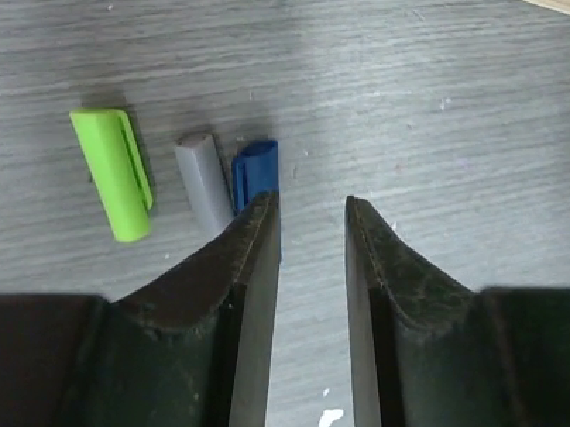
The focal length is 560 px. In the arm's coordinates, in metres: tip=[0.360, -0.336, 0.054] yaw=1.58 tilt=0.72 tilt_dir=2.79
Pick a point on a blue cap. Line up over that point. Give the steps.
Blue cap: at (256, 165)
Spot straight below the gripper: (278, 171)
Gap right in the image ≈ -0.009 m
Gap up in the image ≈ 0.005 m
Image right, in the arm's axes = (cos(yaw), sin(yaw)) = (cos(1.58), sin(1.58)) = (-0.009, 1.000)
Image up, in the arm's axes = (-sin(yaw), cos(yaw)) = (-1.000, -0.009)
Move = gap right × image right + gap up × image up = -0.009 × (-0.009, 1.000) + 0.005 × (-1.000, -0.009) = (-0.005, -0.009) m
Target = tip + move = (0.360, -0.336) + (-0.005, -0.009) = (0.355, -0.345) m
Length of the move = √((-0.005)² + (-0.009)²) = 0.010 m
Lined up before the move (within 0.02 m)? 0.010 < 0.02, so yes
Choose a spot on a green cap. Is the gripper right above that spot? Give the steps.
Green cap: at (106, 134)
Spot straight below the gripper: (278, 171)
Gap right in the image ≈ -0.052 m
Gap up in the image ≈ 0.016 m
Image right, in the arm's axes = (cos(yaw), sin(yaw)) = (cos(1.58), sin(1.58)) = (-0.009, 1.000)
Image up, in the arm's axes = (-sin(yaw), cos(yaw)) = (-1.000, -0.009)
Move = gap right × image right + gap up × image up = -0.052 × (-0.009, 1.000) + 0.016 × (-1.000, -0.009) = (-0.016, -0.052) m
Target = tip + move = (0.360, -0.336) + (-0.016, -0.052) = (0.344, -0.388) m
Length of the move = √((-0.016)² + (-0.052)²) = 0.054 m
Lined up (within 0.02 m)? 0.054 ≥ 0.02, so no
